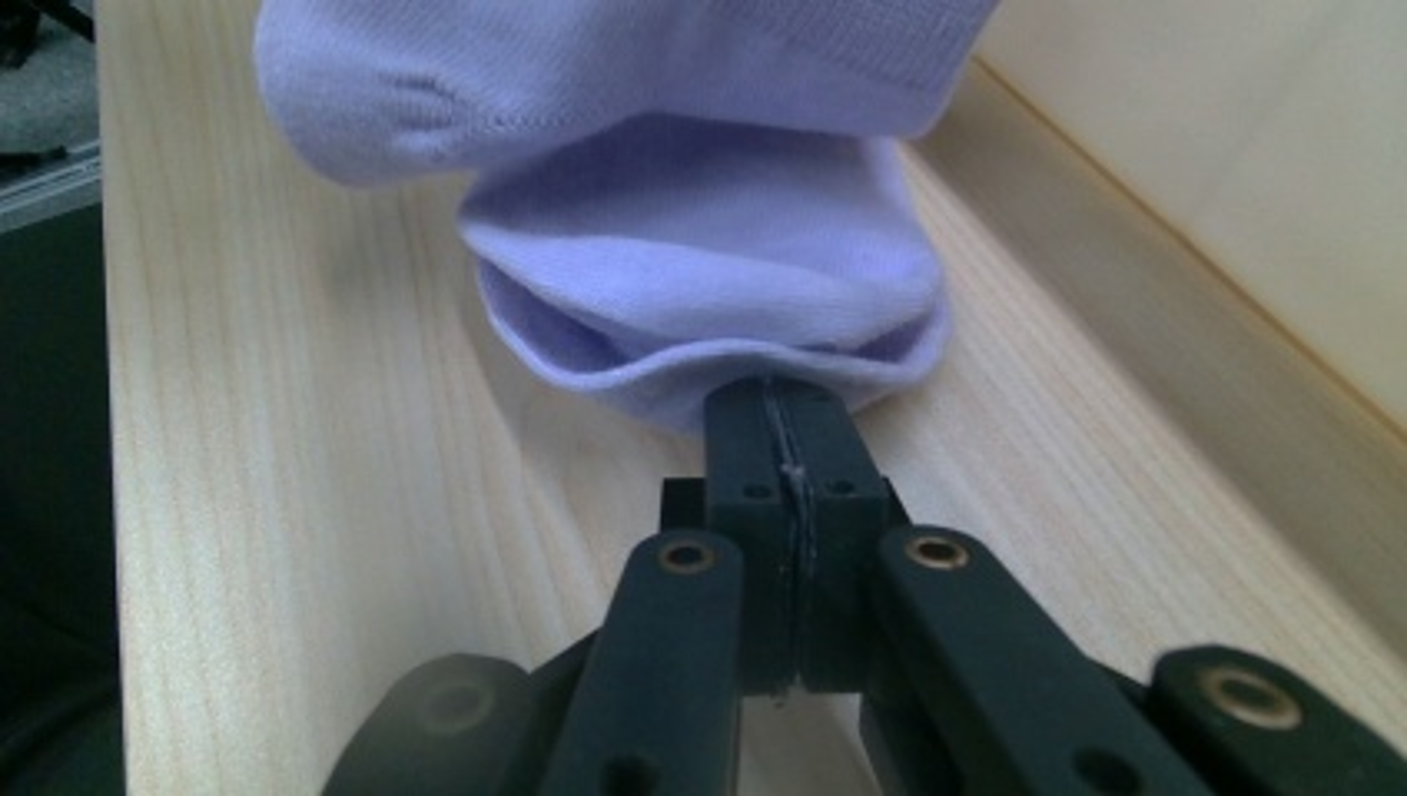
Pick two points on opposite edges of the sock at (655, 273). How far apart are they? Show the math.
Real size ≈ 6.2 cm
Endpoints: (487, 294), (928, 239)
Size in pixels = √((928 - 487)² + (294 - 239)²) = 444 px
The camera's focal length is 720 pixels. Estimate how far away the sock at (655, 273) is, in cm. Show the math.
Distance from the camera = focal length · real size / size in pixels = 720 · 6.2 / 444 = 10.1 cm
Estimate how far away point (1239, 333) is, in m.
0.12
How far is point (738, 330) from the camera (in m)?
0.09
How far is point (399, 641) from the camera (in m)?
0.10
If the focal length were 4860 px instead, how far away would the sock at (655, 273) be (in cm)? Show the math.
Distance from the camera = focal length · real size / size in pixels = 4860 · 6.2 / 444 = 67.9 cm
